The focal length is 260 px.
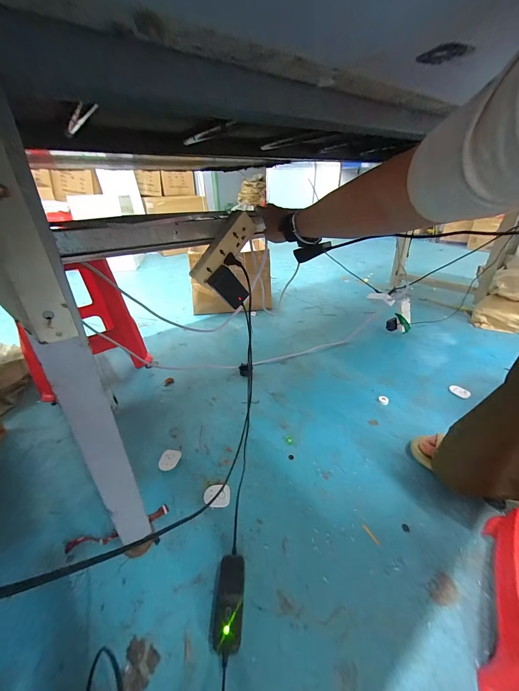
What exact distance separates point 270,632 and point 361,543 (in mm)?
222

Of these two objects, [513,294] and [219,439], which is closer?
[219,439]

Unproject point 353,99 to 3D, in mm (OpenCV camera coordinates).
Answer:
(136, -357, 380)

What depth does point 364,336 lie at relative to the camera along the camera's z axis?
122.6cm

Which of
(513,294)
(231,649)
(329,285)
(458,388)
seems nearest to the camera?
(231,649)

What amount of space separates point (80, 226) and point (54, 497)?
0.65m

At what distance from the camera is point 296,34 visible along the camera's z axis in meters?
0.23

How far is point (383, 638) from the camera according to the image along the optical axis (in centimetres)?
41.8

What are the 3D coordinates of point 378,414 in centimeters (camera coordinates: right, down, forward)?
(37.0, 21.6, 81.5)

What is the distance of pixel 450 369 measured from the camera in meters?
1.02

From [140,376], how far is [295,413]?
0.63 metres

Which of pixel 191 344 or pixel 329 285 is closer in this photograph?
pixel 191 344

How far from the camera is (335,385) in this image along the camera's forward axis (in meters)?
0.96

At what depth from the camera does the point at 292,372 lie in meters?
1.04

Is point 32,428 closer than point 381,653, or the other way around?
point 381,653

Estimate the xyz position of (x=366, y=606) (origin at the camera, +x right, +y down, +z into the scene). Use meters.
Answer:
(0.183, 0.447, 0.448)

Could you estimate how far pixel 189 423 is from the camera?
31.70 inches

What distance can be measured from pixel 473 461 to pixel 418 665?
341 millimetres

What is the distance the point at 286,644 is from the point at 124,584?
30.0 cm

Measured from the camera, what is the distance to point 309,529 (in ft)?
1.80

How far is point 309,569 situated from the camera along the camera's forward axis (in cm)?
48.9

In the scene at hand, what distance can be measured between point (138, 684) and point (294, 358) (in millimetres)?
909

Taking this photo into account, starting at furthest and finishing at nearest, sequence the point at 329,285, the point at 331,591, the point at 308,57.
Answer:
1. the point at 329,285
2. the point at 331,591
3. the point at 308,57
